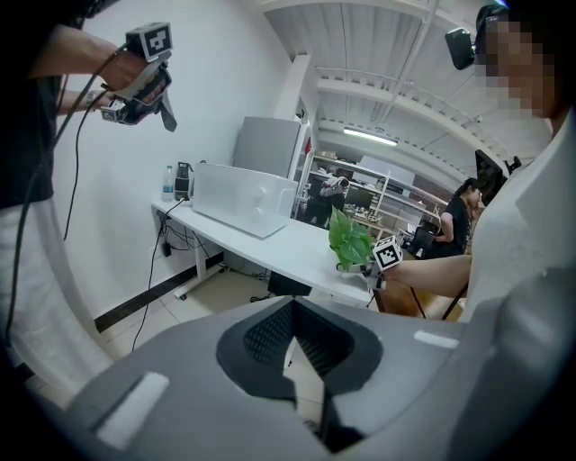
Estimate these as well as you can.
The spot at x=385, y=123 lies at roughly 2.23 metres from the camera.
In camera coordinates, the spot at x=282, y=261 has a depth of 0.44 metres.
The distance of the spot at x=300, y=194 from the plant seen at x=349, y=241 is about 3.02 metres.
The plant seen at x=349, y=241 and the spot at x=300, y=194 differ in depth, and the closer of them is the plant seen at x=349, y=241.
